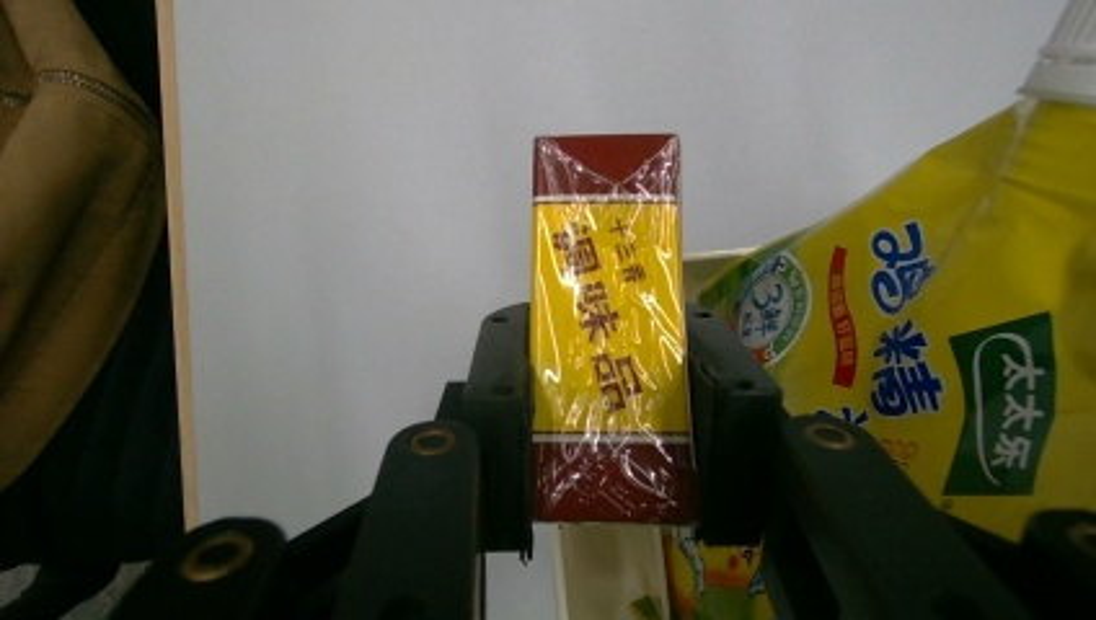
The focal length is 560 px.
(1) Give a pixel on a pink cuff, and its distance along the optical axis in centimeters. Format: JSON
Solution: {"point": null, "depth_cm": null}
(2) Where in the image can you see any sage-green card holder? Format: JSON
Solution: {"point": null}
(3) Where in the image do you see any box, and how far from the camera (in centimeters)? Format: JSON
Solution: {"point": [608, 326], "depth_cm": 9}
